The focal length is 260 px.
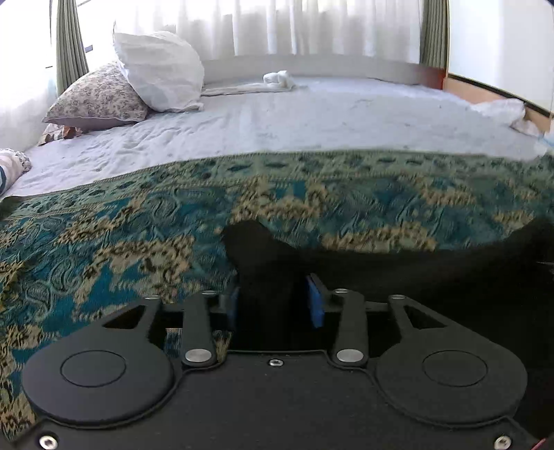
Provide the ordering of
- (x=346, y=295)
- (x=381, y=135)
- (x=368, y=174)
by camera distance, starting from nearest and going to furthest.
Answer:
(x=346, y=295) → (x=368, y=174) → (x=381, y=135)

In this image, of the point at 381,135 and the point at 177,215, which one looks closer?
the point at 177,215

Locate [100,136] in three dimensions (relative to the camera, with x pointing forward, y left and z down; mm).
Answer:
(607, 517, -240)

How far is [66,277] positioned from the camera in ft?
0.625

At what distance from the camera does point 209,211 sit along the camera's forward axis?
270 millimetres

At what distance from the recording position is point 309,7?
41.40 inches

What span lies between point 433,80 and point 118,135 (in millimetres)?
1721

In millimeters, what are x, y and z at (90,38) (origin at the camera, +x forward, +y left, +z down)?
(926, 1080, -1045)

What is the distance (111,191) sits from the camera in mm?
325

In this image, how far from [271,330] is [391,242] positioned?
146 millimetres

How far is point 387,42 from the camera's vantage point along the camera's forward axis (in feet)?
3.853

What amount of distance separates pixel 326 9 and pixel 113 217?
1489mm

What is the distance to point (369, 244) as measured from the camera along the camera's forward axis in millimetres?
222

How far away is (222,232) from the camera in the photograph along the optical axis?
9.19 inches

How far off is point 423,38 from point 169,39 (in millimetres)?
1467

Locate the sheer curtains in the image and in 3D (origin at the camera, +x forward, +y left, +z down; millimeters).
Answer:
[277,24], at (1101, -7, -1034)

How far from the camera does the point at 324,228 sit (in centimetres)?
24.4

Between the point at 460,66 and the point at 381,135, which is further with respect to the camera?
the point at 460,66
